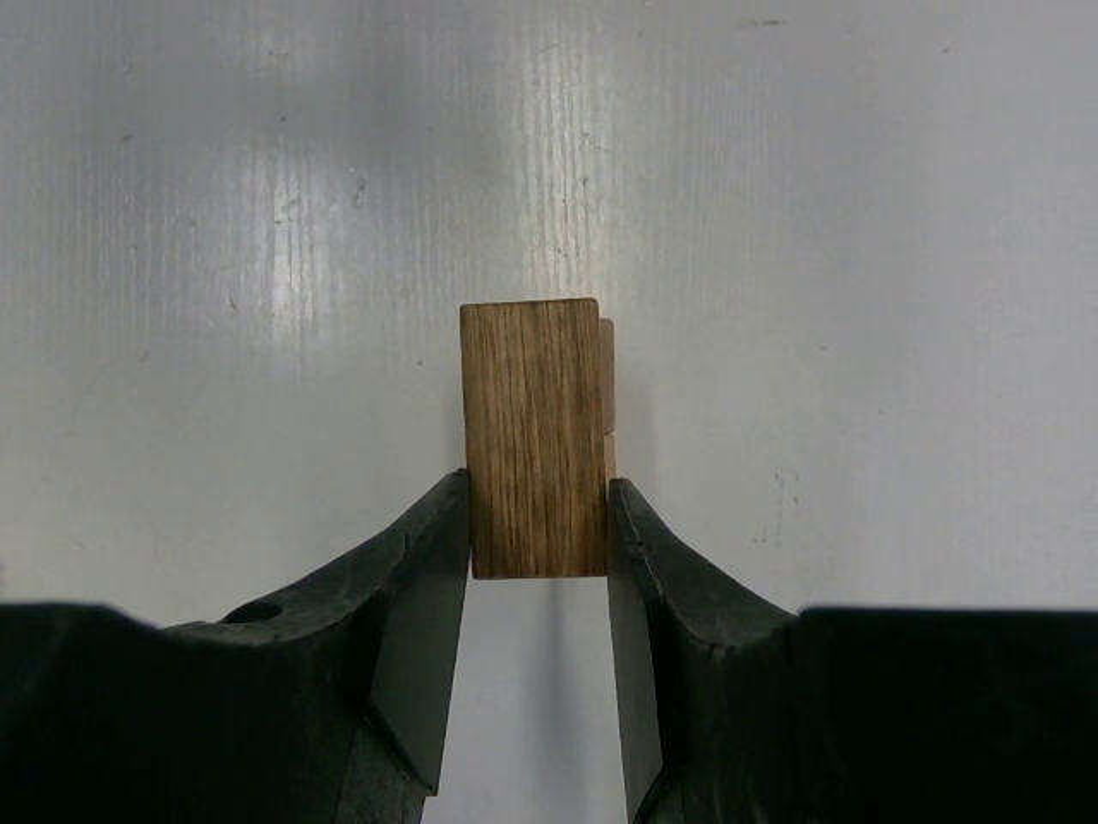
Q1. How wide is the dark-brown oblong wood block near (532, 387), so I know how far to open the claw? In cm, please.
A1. 2.9 cm

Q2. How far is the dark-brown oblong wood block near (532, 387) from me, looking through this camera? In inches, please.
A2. 5.6 in

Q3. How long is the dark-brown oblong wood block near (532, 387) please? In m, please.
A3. 0.058 m

